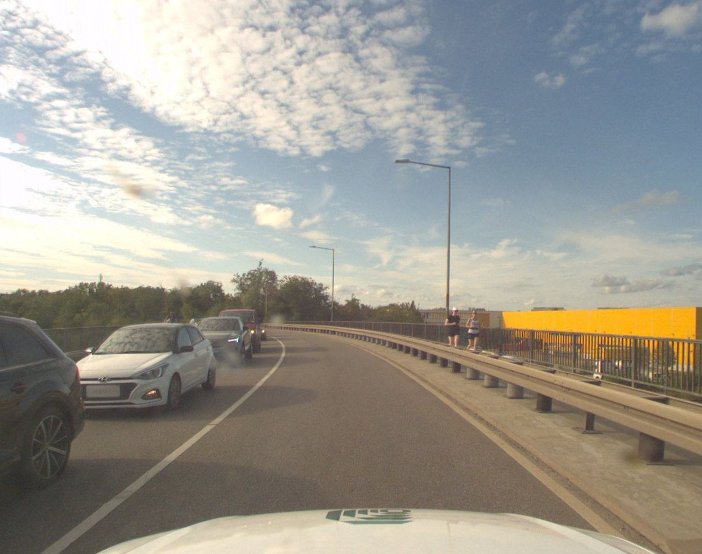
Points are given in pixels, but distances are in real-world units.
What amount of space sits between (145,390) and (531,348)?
418 inches

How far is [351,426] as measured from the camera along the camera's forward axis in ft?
23.1

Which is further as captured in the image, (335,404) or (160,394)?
(335,404)

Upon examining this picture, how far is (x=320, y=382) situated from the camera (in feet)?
39.4

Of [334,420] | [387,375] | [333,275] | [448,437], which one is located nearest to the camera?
[448,437]

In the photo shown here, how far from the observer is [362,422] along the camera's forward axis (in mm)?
7396

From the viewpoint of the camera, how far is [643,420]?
4.44 meters

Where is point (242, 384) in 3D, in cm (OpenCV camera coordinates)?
(-253, 247, 1199)

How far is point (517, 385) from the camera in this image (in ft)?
28.4

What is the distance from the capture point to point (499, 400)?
8463 mm

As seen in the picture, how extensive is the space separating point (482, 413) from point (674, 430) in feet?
12.3

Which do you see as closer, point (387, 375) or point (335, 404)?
point (335, 404)

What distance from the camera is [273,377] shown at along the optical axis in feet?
43.2

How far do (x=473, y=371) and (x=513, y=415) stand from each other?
4.20m

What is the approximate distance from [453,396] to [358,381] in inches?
121

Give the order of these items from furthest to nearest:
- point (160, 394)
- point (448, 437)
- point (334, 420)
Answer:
1. point (160, 394)
2. point (334, 420)
3. point (448, 437)

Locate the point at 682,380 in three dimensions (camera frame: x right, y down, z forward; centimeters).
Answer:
(543, 167, 831)

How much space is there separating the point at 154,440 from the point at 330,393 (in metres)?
4.23

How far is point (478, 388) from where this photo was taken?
9.81 metres

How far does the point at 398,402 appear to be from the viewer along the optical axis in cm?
897

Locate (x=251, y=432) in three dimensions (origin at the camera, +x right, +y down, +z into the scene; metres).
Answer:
(-1.33, 2.06, 6.84)

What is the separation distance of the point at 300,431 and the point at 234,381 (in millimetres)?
6223
